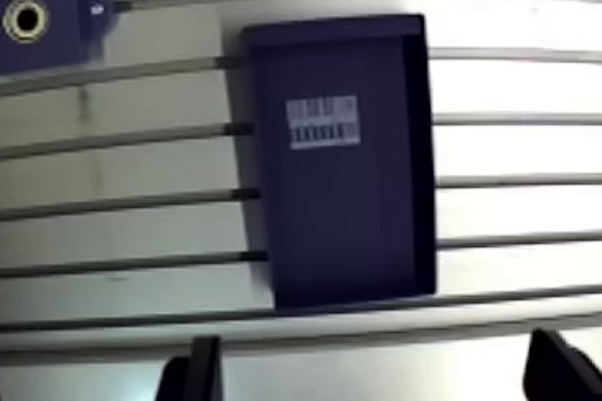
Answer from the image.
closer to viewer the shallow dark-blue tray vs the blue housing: the blue housing
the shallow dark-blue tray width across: 12.6 cm
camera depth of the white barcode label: 44.7 cm
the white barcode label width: 3.6 cm
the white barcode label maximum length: 5.1 cm
